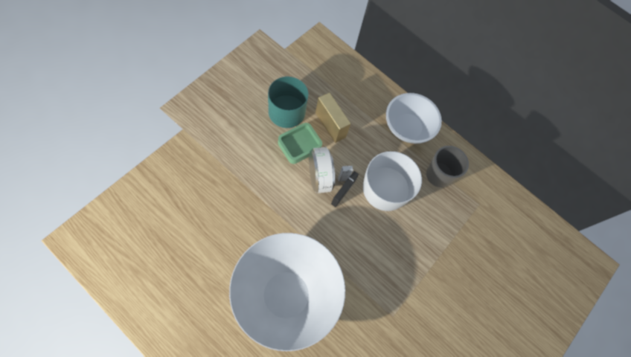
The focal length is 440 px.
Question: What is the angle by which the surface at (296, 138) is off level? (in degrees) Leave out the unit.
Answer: 0

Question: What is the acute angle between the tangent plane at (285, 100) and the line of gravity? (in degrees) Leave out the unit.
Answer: 89

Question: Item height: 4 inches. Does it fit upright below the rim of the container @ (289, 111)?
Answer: No

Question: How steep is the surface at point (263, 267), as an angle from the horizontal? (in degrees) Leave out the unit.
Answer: 51

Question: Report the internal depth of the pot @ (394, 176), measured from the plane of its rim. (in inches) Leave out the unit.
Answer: 2

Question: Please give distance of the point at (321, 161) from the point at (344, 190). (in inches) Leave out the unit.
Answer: 3

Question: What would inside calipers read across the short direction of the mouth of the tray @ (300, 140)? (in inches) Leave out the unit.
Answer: 2

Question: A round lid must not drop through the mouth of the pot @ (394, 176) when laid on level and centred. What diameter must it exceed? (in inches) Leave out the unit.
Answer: 4

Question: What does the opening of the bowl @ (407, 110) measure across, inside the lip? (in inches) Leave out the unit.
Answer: 4

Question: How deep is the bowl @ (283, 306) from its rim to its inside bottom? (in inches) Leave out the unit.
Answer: 3

